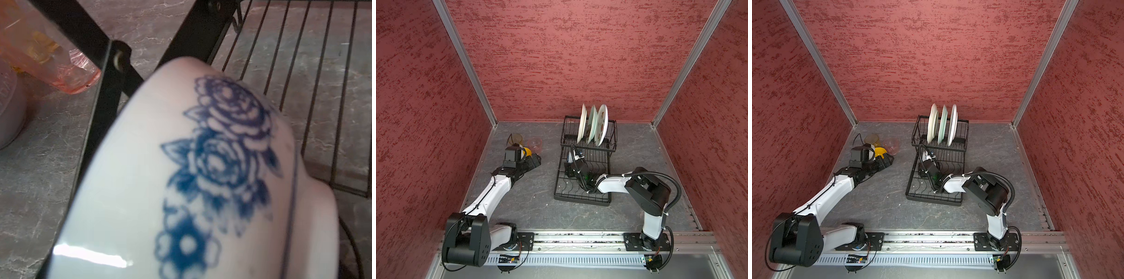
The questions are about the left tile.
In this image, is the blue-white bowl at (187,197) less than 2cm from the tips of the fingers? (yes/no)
No
